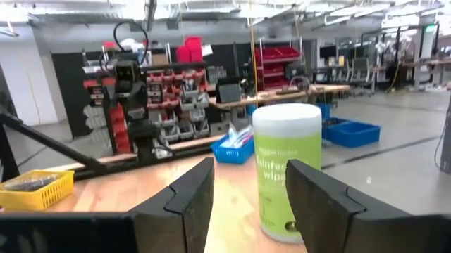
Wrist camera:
(1) Looking at this photo, what's the depth of the blue bin @ (x=351, y=133) in metres?
Solution: 2.83
(2) Along its longest axis, how long is the blue bin @ (x=351, y=133) in metres?
Solution: 0.65
